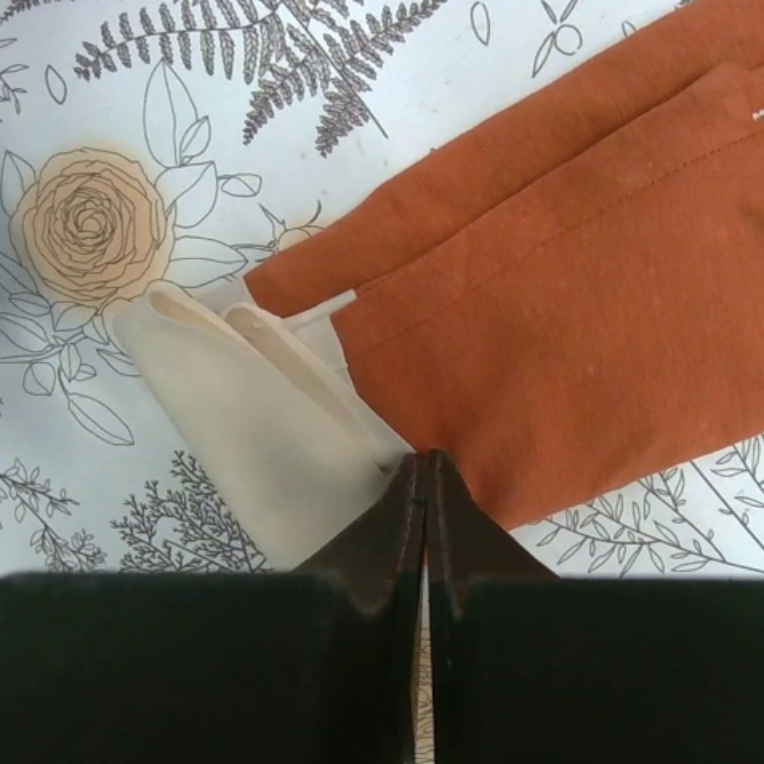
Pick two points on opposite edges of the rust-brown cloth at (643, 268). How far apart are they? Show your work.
True size ≈ 9.4 cm
Endpoints: (570, 73), (711, 450)
Size in the image = √((711 − 570)² + (450 − 73)²) = 403 px
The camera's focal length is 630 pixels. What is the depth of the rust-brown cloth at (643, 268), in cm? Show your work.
Distance = focal length × true size / size in the image = 630 × 9.4 / 403 = 14.7 cm
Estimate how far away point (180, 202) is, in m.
0.16
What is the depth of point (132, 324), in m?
0.15
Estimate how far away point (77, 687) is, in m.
0.03
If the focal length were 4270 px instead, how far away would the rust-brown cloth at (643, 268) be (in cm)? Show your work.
Distance = focal length × true size / size in the image = 4270 × 9.4 / 403 = 99.6 cm
